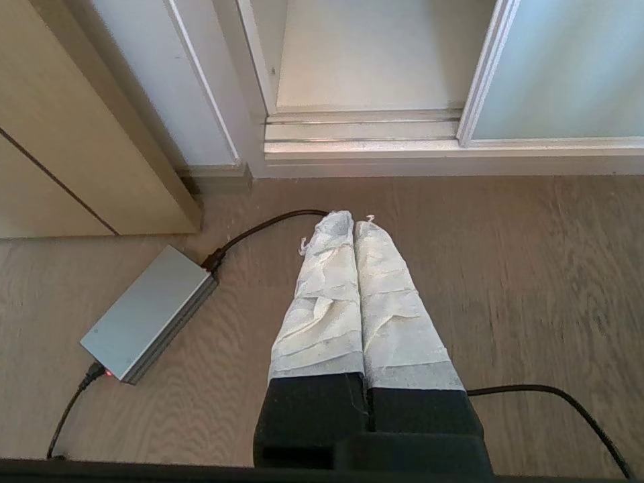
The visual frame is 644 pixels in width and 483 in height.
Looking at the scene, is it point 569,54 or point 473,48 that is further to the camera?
point 473,48

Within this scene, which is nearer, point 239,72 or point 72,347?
point 239,72

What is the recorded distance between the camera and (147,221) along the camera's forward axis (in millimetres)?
736

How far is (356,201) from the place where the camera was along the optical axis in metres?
0.823

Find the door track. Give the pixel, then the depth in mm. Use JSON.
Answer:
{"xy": [360, 127], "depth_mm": 812}

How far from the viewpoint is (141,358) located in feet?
2.145

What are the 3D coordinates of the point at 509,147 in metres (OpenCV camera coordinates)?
(0.325, -0.162, 0.771)

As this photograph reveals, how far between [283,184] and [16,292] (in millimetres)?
529

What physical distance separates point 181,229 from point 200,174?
4.30 inches

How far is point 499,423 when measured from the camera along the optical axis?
2.126 ft

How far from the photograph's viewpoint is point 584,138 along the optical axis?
2.477 feet

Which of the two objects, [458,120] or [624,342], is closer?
[624,342]

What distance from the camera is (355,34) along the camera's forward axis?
2.980ft

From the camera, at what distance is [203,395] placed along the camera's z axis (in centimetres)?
67.6

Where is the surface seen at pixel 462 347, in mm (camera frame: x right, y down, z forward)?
(222, 167, 698)

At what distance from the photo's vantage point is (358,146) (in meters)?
0.793

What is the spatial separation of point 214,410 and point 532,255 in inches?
23.02

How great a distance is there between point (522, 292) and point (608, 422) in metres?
0.217
